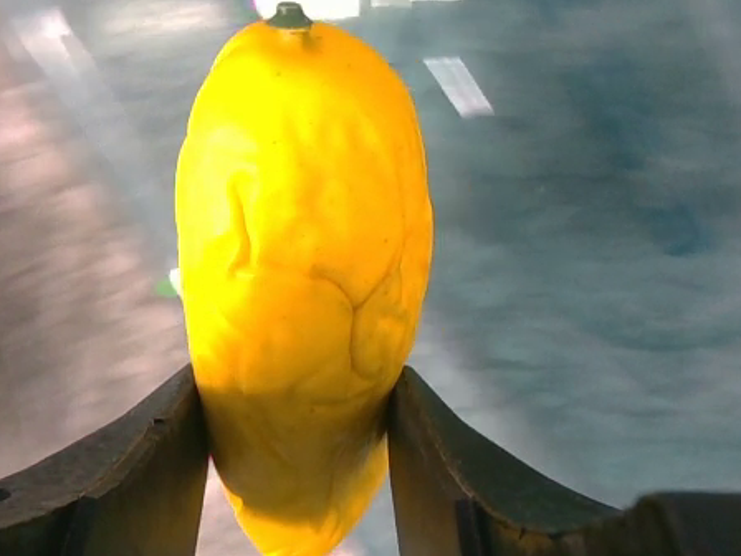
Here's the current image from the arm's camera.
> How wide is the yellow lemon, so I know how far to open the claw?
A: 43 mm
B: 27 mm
A
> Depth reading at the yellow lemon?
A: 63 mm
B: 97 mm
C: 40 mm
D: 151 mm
B
